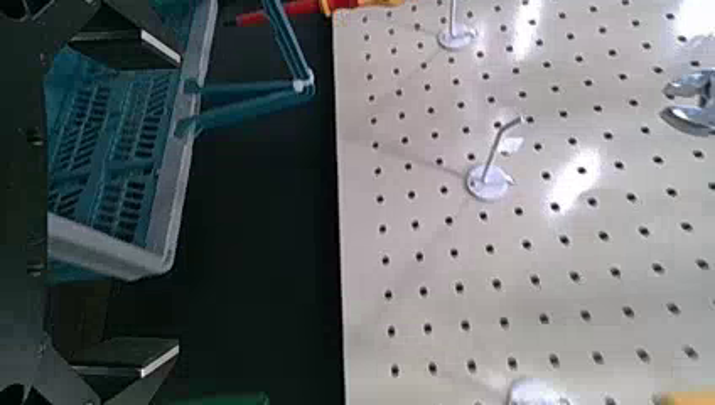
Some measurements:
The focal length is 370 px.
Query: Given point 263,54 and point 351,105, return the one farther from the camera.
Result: Point 263,54.
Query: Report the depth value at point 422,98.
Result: Approximately 36.7 cm.
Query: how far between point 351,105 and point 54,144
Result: Approximately 28.4 cm.
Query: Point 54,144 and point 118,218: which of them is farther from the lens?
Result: Point 54,144.
